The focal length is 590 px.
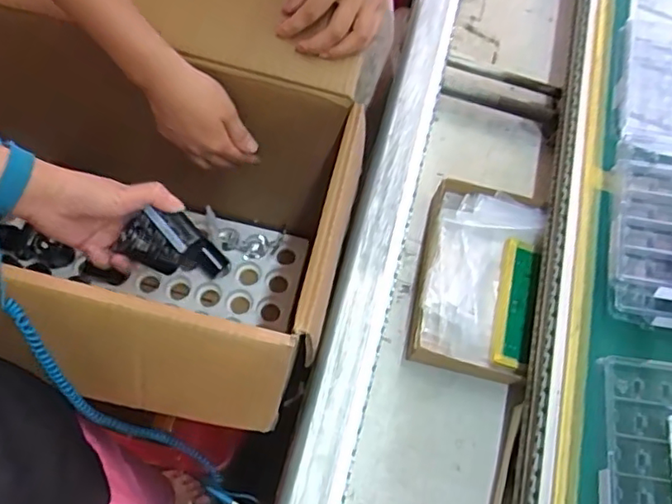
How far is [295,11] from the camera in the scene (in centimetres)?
54.7

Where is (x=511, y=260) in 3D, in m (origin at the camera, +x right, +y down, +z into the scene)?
(0.202, 0.010, 0.681)

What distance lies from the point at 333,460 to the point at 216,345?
13.8cm

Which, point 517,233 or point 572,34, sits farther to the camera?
point 572,34

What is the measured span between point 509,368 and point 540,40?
49.6cm

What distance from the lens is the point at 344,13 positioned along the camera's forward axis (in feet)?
1.717

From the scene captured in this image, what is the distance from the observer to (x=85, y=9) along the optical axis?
484 millimetres

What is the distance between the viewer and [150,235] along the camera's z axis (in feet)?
1.672

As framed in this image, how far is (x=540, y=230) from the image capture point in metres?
0.678

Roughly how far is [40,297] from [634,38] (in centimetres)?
68.5

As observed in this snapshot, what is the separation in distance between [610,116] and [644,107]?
0.044 m

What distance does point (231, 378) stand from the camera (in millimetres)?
479

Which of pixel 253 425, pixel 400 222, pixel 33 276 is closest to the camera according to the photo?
pixel 33 276

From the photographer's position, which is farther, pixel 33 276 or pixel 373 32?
pixel 373 32

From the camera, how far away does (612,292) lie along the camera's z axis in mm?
552

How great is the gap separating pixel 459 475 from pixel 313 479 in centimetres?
19.0

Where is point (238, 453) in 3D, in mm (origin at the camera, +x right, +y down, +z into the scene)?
(-173, 356, 1049)

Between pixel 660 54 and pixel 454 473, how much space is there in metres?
0.532

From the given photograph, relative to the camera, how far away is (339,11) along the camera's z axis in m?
0.523

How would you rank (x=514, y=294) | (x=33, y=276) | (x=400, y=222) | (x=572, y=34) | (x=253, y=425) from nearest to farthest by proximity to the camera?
(x=33, y=276) < (x=253, y=425) < (x=400, y=222) < (x=514, y=294) < (x=572, y=34)

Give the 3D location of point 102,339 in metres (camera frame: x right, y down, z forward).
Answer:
(-0.186, 0.069, 0.472)

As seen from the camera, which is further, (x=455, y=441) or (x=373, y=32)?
(x=455, y=441)

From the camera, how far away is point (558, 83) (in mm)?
762
